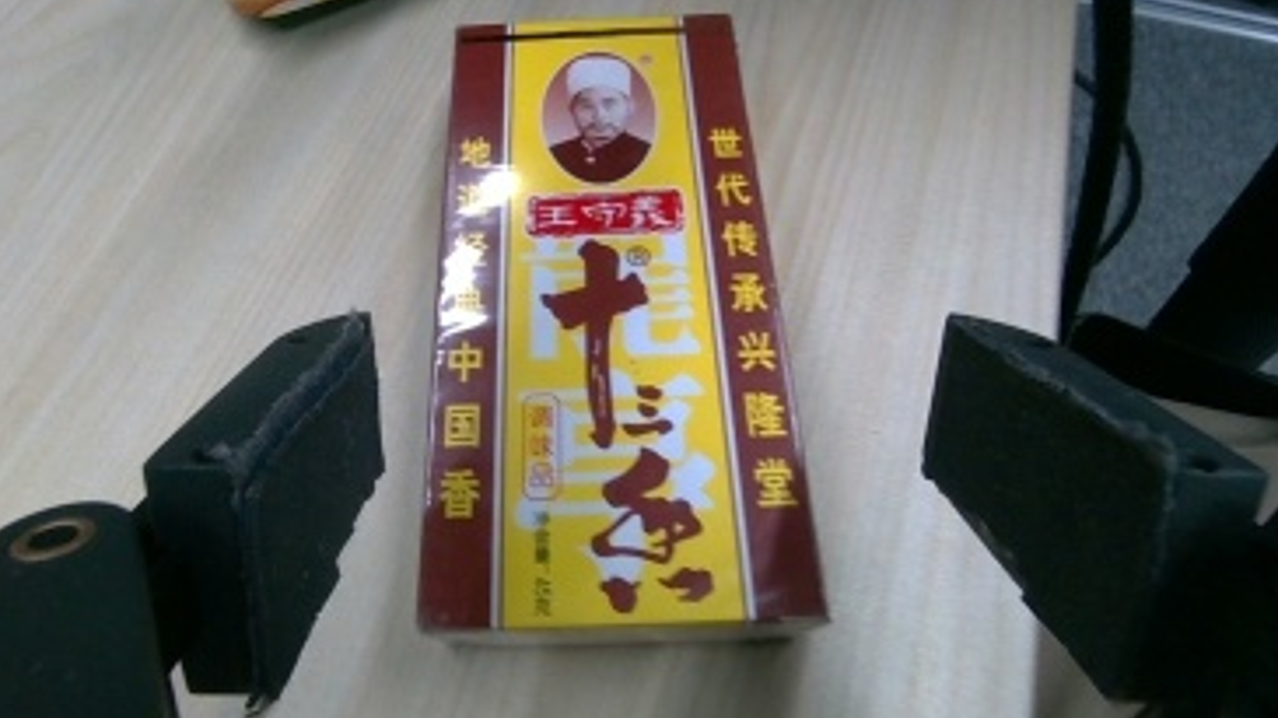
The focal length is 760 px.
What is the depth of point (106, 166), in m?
0.17
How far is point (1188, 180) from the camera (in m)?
0.92
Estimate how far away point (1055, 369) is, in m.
0.08
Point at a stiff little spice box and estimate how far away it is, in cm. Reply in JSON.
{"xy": [621, 530], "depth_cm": 11.1}
